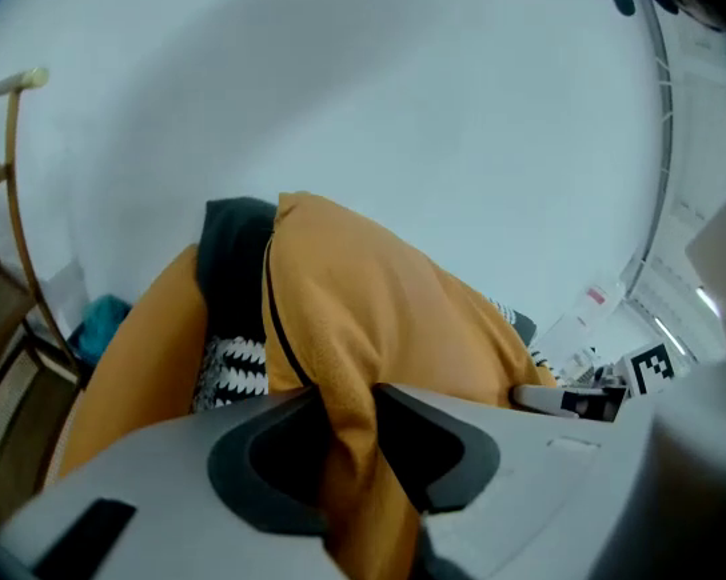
What is the depth value of the spot at 503,130? (Unit: cm) -> Approximately 33.3 centimetres
The spot at 352,128 vs the spot at 497,247, which is nearer the lens? -> The spot at 352,128
From where this photo was taken, how far away is the spot at 291,168? (Unit: cm) -> Approximately 30.0 centimetres
Estimate the distance between the camera and the spot at 474,259. (Unit: cm) -> Approximately 55.6 centimetres
